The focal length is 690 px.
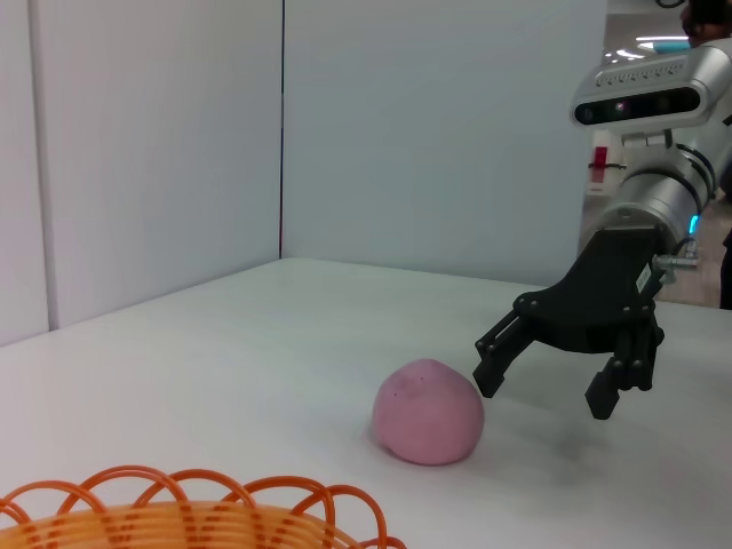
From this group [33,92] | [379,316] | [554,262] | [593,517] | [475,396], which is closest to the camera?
[593,517]

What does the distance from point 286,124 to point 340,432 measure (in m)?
0.53

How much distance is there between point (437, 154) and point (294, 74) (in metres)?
0.20

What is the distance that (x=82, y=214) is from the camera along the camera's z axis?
1.944 ft

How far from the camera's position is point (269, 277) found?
30.91 inches

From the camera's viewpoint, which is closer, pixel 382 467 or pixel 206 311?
pixel 382 467

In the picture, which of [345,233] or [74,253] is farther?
[345,233]

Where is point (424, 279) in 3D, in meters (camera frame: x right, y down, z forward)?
(0.076, 0.002, 0.791)

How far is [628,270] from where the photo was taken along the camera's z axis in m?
0.39

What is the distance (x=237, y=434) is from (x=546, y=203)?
19.41 inches

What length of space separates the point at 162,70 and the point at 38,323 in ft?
0.85

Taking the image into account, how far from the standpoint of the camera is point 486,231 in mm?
801

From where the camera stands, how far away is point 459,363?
0.53 meters

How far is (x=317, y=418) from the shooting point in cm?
42.5

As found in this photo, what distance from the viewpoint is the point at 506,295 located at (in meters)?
0.73

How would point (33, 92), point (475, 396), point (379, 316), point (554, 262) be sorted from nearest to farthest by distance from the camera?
point (475, 396) → point (33, 92) → point (379, 316) → point (554, 262)

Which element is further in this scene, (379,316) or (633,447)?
(379,316)

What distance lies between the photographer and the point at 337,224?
2.830 feet

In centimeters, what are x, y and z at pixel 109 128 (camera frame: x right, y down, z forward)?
(-21.5, -12.9, 60.6)

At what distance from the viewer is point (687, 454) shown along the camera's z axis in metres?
0.39

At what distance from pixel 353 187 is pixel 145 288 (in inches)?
11.38

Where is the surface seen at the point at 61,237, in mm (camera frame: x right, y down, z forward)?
(-243, -33, 576)

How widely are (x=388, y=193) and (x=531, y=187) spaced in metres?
0.17
